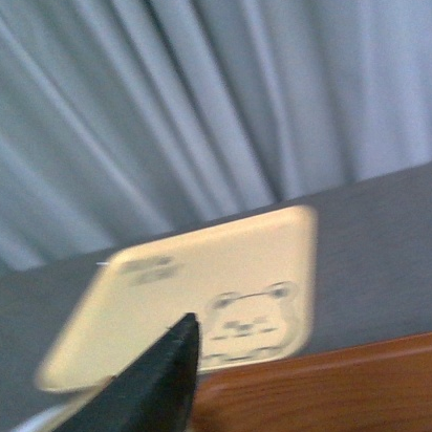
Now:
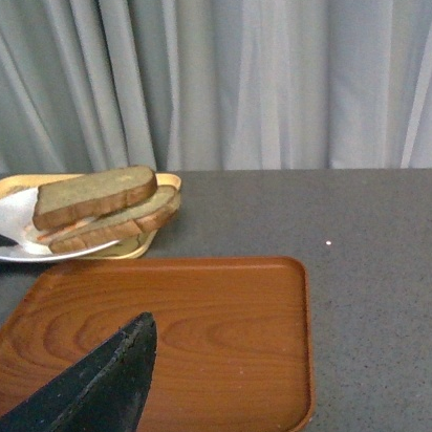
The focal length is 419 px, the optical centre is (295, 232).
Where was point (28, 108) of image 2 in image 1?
[116, 171]
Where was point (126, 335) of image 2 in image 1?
on the gripper
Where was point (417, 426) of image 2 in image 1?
out of view
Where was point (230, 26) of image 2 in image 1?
out of view
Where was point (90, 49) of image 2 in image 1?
[163, 80]
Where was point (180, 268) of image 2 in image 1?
[363, 360]
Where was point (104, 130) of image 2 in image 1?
[202, 172]
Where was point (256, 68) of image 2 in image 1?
[381, 34]
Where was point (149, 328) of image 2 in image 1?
on the gripper
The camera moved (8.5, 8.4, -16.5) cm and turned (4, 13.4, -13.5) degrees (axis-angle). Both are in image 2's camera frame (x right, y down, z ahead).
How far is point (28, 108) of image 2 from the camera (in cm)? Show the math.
In image 1: (116, 171)
Lens distortion: small
Without the rotation = (116, 171) rotated by (-4, -13.4, 13.5) degrees = (8, 137)
Disparity in y = 137 − 108 = 29 px
Pixels from centre = 137 − 232 = -95 px
Depth = (focal length × move down − pixels from centre × move ahead) ÷ disparity = (419 × 8.4 − (-95) × (-16.5)) ÷ 29 = (3519.6 − 1567.5) ÷ 29 = 1952.1 ÷ 29 = 67.3 cm
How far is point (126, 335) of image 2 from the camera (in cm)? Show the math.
In image 1: it moves with the camera, so can't triangulate
Depth by eye ≈ 8.7 cm
